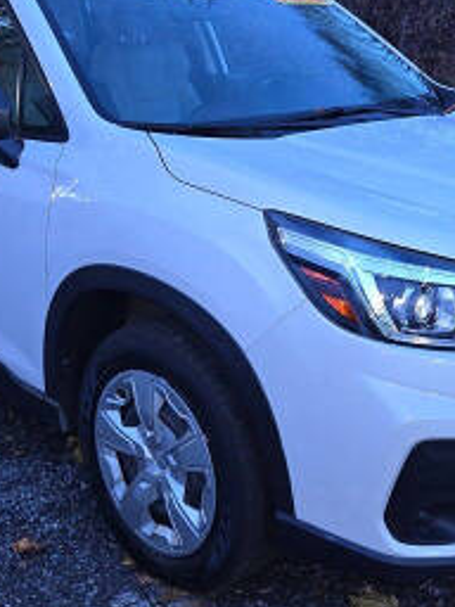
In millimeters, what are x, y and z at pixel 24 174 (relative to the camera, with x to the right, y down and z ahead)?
(-606, -388, 3098)

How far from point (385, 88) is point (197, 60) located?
0.71m

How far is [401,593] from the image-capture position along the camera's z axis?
9.65 ft

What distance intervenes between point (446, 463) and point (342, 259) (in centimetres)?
51

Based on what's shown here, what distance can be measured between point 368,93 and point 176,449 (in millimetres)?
1484

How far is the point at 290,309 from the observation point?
239 centimetres

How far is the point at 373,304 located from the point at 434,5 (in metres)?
12.6

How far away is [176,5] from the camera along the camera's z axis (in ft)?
11.6

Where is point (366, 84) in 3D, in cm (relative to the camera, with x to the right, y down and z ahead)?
(49, -77, 361)

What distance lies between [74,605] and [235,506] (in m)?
0.63

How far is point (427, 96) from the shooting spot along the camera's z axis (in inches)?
147

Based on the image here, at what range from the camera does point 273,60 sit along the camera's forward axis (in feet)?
11.6

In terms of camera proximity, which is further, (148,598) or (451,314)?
(148,598)

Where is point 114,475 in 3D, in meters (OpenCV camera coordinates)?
(-0.32, 0.49, 3.01)

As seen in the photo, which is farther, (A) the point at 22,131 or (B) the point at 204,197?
(A) the point at 22,131

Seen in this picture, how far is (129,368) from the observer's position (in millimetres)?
2860

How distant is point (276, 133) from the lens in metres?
2.97

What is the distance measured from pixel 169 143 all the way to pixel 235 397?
73cm

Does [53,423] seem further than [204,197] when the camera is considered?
Yes

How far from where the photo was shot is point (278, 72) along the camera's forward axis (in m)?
3.48

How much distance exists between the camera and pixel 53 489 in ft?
11.5
